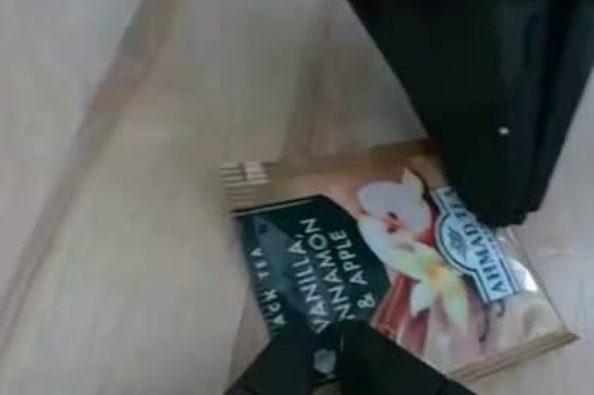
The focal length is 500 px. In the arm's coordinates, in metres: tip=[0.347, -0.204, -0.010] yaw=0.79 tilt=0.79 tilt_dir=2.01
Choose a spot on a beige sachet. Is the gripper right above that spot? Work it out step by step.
Beige sachet: at (402, 272)
Where the gripper would land: (319, 333)
Gap right in the picture ≈ 0.018 m
Gap up in the picture ≈ 0.014 m
Picture right, in the arm's axes = (cos(yaw), sin(yaw)) = (cos(0.79), sin(0.79)) = (0.704, 0.710)
Picture up, in the arm's axes = (-sin(yaw), cos(yaw)) = (-0.710, 0.704)
Move = gap right × picture right + gap up × picture up = 0.018 × (0.704, 0.710) + 0.014 × (-0.710, 0.704) = (0.003, 0.023) m
New position = tip + move = (0.347, -0.204) + (0.003, 0.023) = (0.350, -0.181) m
Length of the move = √(0.003² + 0.023²) = 0.023 m
Lined up (within 0.02 m)? 0.023 ≥ 0.02, so no
